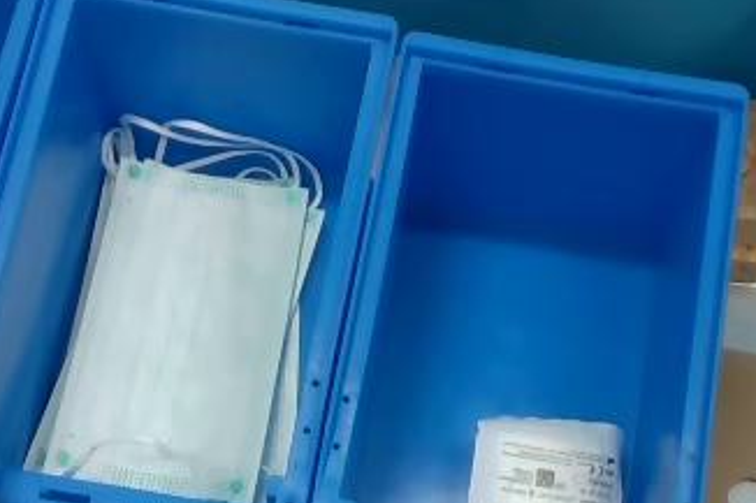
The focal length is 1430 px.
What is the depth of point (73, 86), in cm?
63.6
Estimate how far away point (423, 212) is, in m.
0.727
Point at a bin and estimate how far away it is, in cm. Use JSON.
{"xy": [546, 272], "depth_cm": 72.5}
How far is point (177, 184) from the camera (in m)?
0.705
